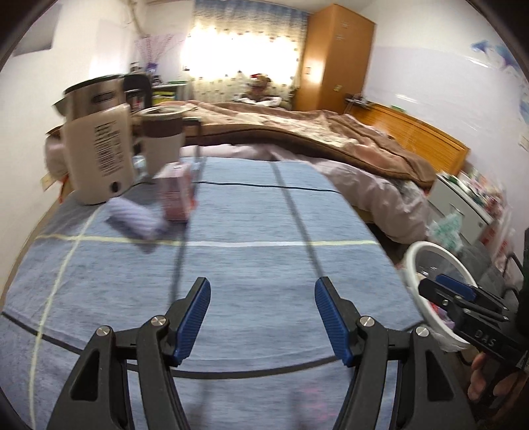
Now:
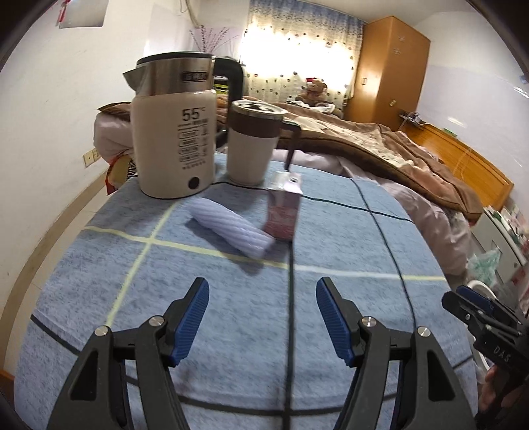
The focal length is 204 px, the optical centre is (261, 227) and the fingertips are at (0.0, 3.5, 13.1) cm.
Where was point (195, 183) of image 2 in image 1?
[116, 187]
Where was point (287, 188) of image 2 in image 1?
[168, 175]
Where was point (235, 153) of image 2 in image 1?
[149, 156]
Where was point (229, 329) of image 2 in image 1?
[124, 297]
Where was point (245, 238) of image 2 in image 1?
[140, 223]
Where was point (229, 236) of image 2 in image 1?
[131, 223]
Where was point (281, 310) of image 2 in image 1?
[167, 280]
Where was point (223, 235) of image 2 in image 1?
[128, 224]
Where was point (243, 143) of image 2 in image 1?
[153, 145]
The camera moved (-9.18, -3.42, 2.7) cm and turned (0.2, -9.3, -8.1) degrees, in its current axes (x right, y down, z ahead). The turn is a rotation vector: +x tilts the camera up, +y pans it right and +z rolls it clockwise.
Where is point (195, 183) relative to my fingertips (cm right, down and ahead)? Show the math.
In image 1: (116, 187)
Lens distortion: too large to triangulate
Depth ≈ 29.8 cm
Right of the camera ≈ -10.1 cm
Down from the camera ≈ -6.8 cm
Offset = (right, down, depth) − fingertips = (-10.1, -6.8, 29.8) − (0.0, 3.5, 13.1) = (-10.1, -10.3, 16.7) cm
Between the fingers? no
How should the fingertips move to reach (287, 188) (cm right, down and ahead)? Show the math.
In image 1: (168, 175)
Lens distortion: too large to triangulate
Depth ≈ 21.2 cm
Right of the camera ≈ 2.8 cm
Down from the camera ≈ -4.2 cm
Offset = (right, down, depth) − fingertips = (2.8, -4.2, 21.2) − (0.0, 3.5, 13.1) = (2.8, -7.7, 8.1) cm
Between the fingers? no
